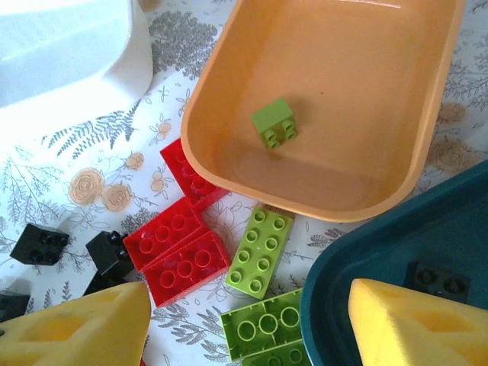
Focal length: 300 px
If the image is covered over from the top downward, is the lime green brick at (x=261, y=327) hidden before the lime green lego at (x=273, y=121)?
no
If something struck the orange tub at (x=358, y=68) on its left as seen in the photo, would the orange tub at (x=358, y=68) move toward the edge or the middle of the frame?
the edge
